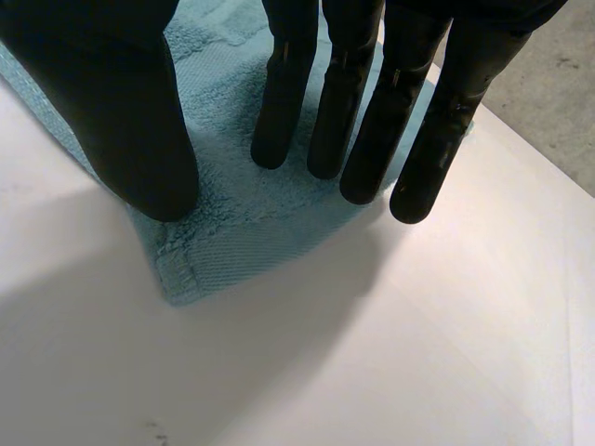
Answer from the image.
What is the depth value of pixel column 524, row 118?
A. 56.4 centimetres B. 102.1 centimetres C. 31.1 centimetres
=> A. 56.4 centimetres
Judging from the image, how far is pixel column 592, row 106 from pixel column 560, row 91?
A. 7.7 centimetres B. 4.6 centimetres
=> B. 4.6 centimetres
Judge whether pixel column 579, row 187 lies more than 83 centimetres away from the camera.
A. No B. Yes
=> A. No
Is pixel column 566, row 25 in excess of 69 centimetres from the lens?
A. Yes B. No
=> B. No
